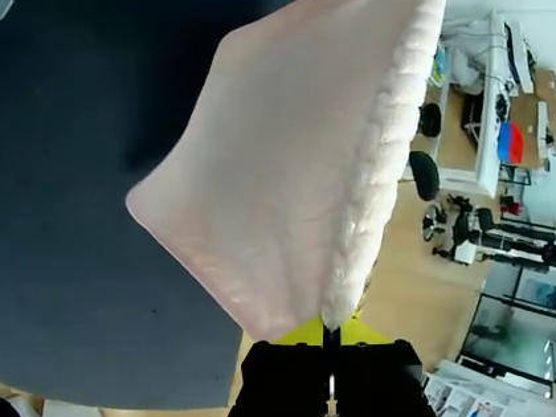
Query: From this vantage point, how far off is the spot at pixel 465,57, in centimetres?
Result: Maybe 182.0 cm.
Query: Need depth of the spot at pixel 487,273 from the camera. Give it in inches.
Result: Roughly 142.2 in from the viewpoint.
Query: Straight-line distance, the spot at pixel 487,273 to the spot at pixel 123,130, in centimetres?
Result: ~507.0 cm
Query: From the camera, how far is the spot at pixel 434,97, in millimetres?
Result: The camera is 1946 mm from the spot at pixel 434,97.
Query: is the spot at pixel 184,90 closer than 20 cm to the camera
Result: Nope
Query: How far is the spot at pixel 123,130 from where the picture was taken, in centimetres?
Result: I'd estimate 39.3 cm.
